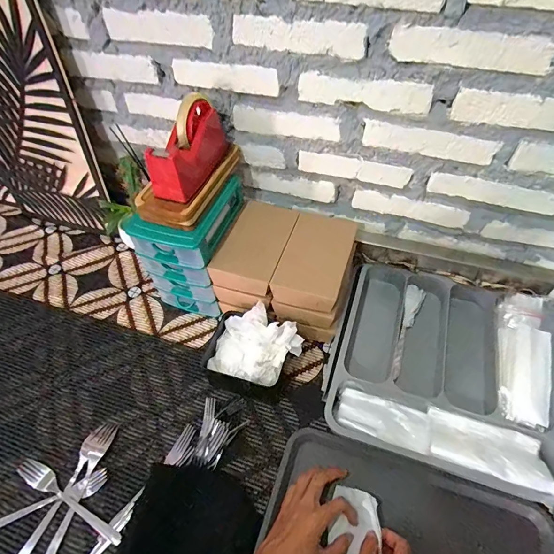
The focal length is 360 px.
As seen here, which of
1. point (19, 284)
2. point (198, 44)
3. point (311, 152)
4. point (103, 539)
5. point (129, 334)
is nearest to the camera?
point (103, 539)

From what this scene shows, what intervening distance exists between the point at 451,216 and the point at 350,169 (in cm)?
19.4

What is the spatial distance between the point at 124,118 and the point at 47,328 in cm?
43.8

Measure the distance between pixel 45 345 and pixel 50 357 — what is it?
3.6cm

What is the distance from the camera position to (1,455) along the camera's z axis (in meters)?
0.571

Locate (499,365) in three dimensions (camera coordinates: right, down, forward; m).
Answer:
(0.352, 0.140, 0.575)

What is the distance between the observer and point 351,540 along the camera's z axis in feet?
1.557

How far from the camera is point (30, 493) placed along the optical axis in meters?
0.528

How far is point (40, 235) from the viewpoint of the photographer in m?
0.895

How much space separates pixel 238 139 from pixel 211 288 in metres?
0.271

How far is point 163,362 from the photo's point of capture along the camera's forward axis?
25.92 inches

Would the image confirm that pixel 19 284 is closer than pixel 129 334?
No

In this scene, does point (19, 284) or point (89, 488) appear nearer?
point (89, 488)

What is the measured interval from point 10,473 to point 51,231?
0.557 meters

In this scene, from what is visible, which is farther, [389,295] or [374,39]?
[389,295]

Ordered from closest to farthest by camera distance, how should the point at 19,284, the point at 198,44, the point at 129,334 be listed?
the point at 198,44 < the point at 129,334 < the point at 19,284

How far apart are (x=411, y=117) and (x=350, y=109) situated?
0.299ft

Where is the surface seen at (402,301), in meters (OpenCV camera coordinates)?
(0.233, 0.046, 0.677)

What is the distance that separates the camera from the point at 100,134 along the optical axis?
2.351 feet

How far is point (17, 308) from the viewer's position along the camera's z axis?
2.500 ft

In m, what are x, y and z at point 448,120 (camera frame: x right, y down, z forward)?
(0.244, -0.223, 0.519)

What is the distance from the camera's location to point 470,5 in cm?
42.1

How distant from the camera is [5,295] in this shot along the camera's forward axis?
2.541 ft
